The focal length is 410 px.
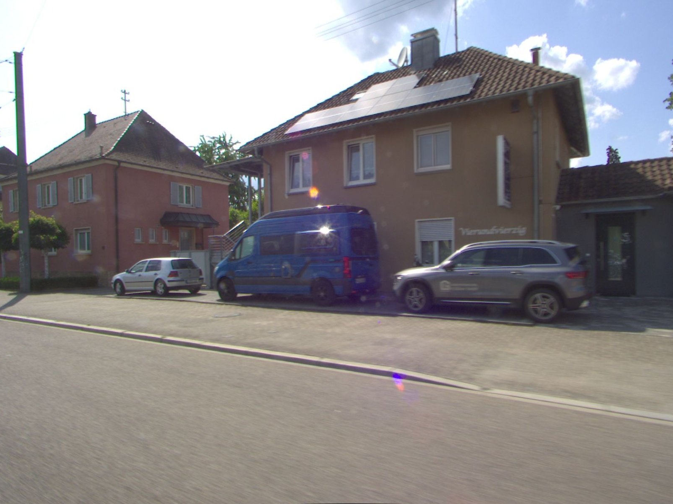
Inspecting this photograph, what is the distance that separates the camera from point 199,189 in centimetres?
2821

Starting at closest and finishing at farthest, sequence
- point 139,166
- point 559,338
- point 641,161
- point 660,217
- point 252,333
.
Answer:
point 559,338, point 252,333, point 660,217, point 641,161, point 139,166

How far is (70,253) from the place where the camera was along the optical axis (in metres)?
25.2

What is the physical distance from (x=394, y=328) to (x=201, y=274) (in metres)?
10.5

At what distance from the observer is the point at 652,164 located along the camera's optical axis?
40.7ft

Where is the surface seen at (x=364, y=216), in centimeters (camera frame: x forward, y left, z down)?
(1220, -83, -101)

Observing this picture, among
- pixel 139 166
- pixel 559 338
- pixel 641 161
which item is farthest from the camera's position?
pixel 139 166

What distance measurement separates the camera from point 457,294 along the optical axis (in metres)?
9.42

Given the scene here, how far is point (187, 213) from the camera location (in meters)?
25.8

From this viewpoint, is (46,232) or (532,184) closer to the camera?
(532,184)

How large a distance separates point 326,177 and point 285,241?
3.79 metres

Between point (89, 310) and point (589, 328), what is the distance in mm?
13138

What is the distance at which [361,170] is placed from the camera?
1456cm

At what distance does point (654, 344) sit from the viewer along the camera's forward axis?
6639 mm

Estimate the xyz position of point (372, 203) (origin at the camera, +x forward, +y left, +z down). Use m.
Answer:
(14.20, -1.24, -1.62)

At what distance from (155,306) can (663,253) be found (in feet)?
48.2

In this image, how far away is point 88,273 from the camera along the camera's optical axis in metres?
24.1

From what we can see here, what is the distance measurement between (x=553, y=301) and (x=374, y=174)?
7.41 m

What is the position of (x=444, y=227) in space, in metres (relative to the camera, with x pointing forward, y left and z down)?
(12.90, -3.41, -0.75)

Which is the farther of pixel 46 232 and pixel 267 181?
pixel 46 232

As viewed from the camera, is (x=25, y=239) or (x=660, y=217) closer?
(x=660, y=217)

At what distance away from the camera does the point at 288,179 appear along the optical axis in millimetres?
16292

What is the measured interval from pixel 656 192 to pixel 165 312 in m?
13.8
